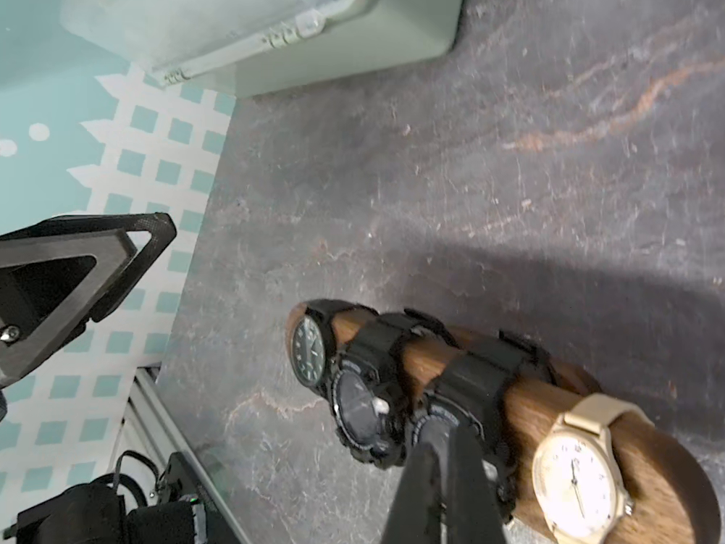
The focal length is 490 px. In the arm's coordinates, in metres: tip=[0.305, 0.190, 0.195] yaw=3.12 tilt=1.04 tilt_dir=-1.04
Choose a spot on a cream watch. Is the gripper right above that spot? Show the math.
Cream watch: at (579, 487)
Spot straight below the gripper: (636, 449)
Error right in the image ≈ -0.018 m
Error up in the image ≈ -0.011 m
Image right, in the arm's axes = (cos(yaw), sin(yaw)) = (cos(3.12), sin(3.12)) = (-1.000, 0.022)
Image up, in the arm's axes = (-sin(yaw), cos(yaw)) = (-0.022, -1.000)
Move = error right × image right + error up × image up = -0.018 × (-1.000, 0.022) + (-0.011) × (-0.022, -1.000) = (0.018, 0.011) m
New position = tip + move = (0.305, 0.190) + (0.018, 0.011) = (0.323, 0.201) m
Length of the move = √(0.018² + 0.011²) = 0.021 m
Lined up (within 0.02 m)? 0.021 ≥ 0.02, so no
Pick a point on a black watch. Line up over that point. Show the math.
Black watch: at (313, 349)
Spot straight below the gripper: (636, 449)
Error right in the image ≈ -0.185 m
Error up in the image ≈ 0.040 m
Image right, in the arm's axes = (cos(yaw), sin(yaw)) = (cos(3.12), sin(3.12)) = (-1.000, 0.022)
Image up, in the arm's axes = (-sin(yaw), cos(yaw)) = (-0.022, -1.000)
Move = error right × image right + error up × image up = -0.185 × (-1.000, 0.022) + 0.040 × (-0.022, -1.000) = (0.184, -0.044) m
New position = tip + move = (0.305, 0.190) + (0.184, -0.044) = (0.489, 0.146) m
Length of the move = √(0.184² + (-0.044)²) = 0.189 m
Lined up already (within 0.02 m)? 0.189 ≥ 0.02, so no
